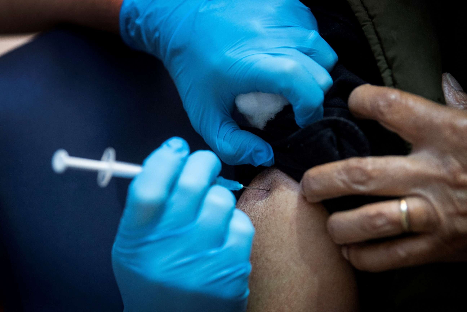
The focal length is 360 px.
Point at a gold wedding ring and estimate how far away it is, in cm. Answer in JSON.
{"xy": [405, 216], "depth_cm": 19.0}
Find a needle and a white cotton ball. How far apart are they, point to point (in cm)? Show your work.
Needle: pixel (256, 188), depth: about 25.0 cm
White cotton ball: pixel (260, 107), depth: about 24.5 cm
Offset across the image: about 5.6 cm
Depth offset = 25.0 - 24.5 = 0.5 cm
Distance = sqrt(offset across the image^2 + depth offset^2) = sqrt(5.6^2 + 0.5^2) = 5.6 cm
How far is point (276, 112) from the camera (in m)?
0.25
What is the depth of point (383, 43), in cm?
23.0
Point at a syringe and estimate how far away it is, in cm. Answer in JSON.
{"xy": [117, 168], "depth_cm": 19.2}
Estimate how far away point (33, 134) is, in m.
0.30
